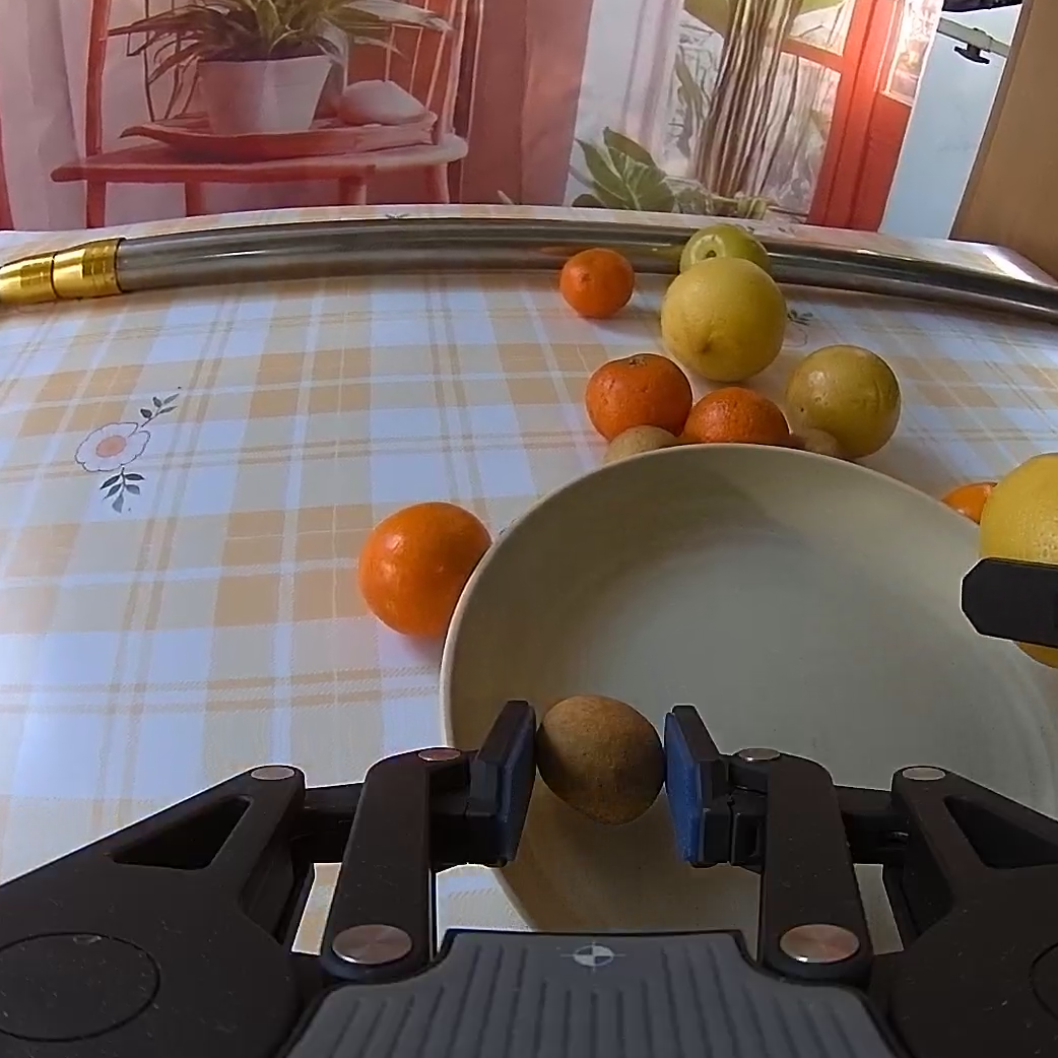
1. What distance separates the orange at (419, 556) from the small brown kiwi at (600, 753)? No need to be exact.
8 cm
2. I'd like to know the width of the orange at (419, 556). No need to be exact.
3 cm
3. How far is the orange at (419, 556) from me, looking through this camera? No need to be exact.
19 cm
